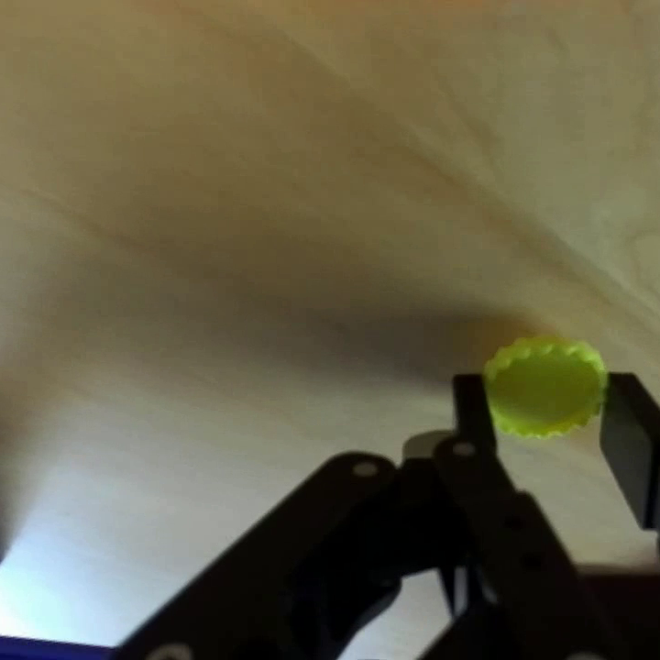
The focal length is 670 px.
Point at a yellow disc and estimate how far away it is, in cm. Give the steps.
Location: (544, 388)
Edges: (484, 386), (607, 386)
Apparent size = 607 - 484 = 123 px
Real size ≈ 3.0 cm
Distance = focal length * real size / apparent size = 670 * 3.0 / 123 = 16.3 cm
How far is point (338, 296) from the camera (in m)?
0.161
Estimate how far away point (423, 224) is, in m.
0.148
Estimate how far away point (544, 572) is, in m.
0.086
